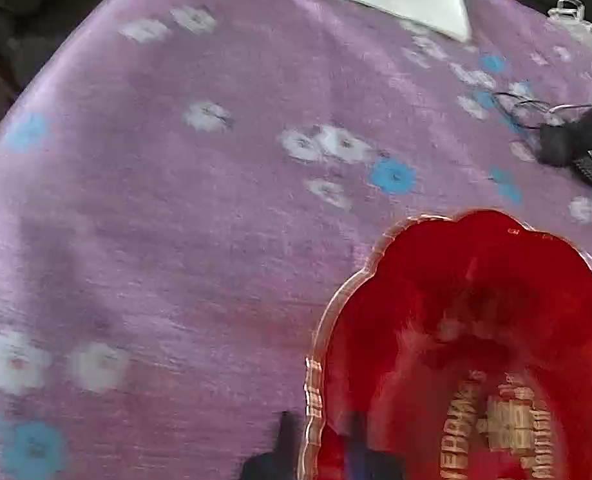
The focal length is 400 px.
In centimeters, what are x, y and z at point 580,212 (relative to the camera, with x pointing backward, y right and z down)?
(-24.3, 21.1, -3.2)

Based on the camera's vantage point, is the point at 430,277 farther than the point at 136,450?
Yes

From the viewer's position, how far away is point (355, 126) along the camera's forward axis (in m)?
0.209

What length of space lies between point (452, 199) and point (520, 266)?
0.053 meters

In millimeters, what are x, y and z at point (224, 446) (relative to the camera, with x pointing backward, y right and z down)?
(-127, -27, 73)

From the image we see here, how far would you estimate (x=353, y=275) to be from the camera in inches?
6.67

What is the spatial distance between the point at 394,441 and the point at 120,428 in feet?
0.339

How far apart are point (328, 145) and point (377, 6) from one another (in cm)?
17.3

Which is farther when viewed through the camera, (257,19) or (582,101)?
(582,101)

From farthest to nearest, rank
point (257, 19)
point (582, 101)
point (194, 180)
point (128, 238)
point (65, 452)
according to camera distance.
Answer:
point (582, 101), point (257, 19), point (194, 180), point (128, 238), point (65, 452)

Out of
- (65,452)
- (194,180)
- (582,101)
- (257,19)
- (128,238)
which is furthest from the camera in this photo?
(582,101)

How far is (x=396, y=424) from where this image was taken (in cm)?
13.8

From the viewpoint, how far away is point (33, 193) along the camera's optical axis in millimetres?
140

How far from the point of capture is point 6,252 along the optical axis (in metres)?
0.127

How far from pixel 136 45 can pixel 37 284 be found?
142mm

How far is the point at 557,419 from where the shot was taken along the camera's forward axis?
0.155 metres

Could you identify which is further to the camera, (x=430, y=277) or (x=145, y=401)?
(x=430, y=277)

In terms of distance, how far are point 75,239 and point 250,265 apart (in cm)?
7.3

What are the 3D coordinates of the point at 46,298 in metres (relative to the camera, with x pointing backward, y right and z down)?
(-0.127, -0.094, 0.017)

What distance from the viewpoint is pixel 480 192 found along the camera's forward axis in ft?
0.701

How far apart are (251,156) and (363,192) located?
0.056 meters

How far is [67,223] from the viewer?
0.141 m

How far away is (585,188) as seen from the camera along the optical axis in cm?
25.9
